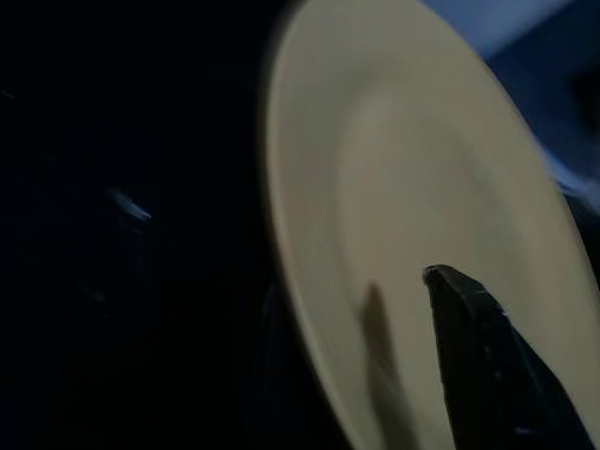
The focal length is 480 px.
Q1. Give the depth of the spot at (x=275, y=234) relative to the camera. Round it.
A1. 11 cm

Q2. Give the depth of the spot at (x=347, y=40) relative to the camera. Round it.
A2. 17 cm

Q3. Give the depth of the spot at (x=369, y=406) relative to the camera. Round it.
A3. 11 cm

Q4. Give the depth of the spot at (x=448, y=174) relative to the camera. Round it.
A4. 20 cm

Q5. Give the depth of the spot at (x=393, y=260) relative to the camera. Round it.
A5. 15 cm

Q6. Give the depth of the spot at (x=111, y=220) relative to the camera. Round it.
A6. 12 cm

